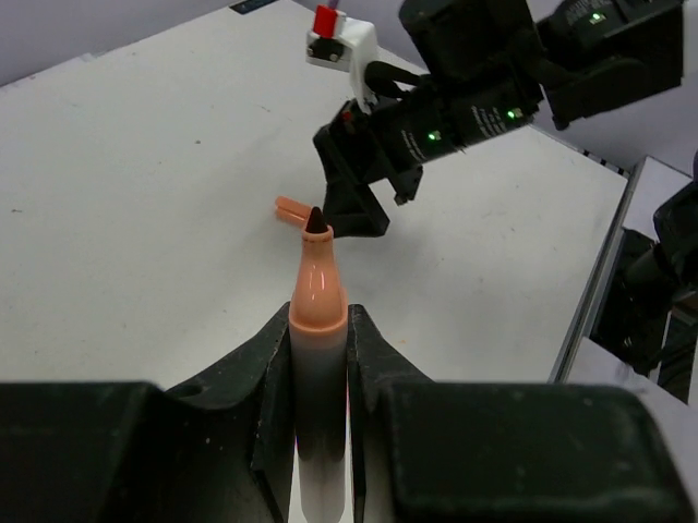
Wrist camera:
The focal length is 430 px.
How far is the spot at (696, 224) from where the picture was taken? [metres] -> 0.397 metres, roughly.
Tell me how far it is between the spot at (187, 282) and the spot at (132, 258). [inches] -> It comes to 2.4 inches.
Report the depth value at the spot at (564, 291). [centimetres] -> I'd say 49.5 centimetres.
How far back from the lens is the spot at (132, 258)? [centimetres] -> 42.3 centimetres.
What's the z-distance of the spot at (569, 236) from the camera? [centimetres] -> It's about 54.8 centimetres away.
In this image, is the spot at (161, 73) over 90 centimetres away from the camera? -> no
